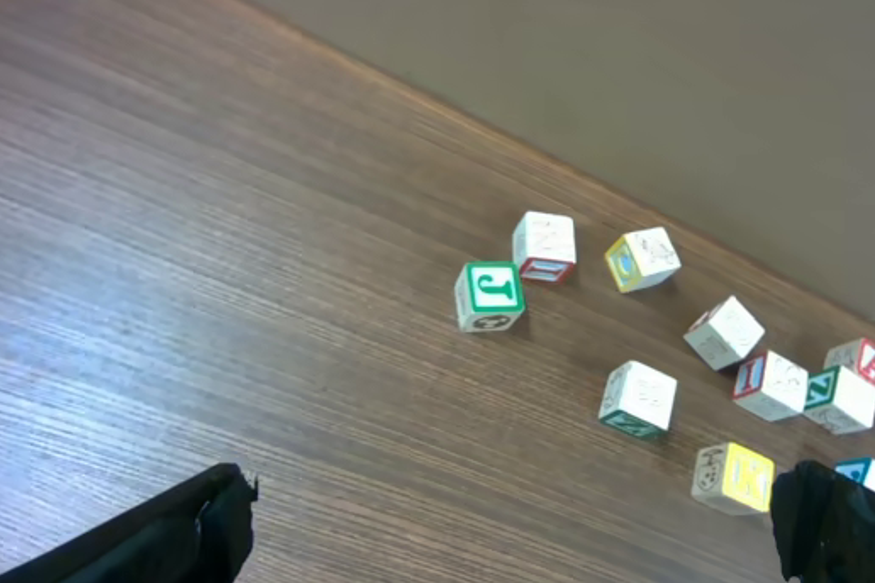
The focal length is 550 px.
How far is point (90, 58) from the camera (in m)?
0.32
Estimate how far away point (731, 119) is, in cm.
32.5
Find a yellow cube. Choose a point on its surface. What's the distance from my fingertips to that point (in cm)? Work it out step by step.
Where the fingertips would meet: at (514, 493), depth: about 9.5 cm
Yellow cube: at (733, 477), depth: about 30.0 cm
Forward = object depth - fingertip depth = 30.0 - 9.5 = 20.5 cm
Right of the fingertips: about 11.8 cm
Down from the fingertips: about 6.4 cm
Total distance = sqrt(forward^2 + right^2 + down^2) = sqrt(20.5^2 + 11.8^2 + 6.4^2) = 24.5 cm
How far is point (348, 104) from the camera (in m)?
0.36
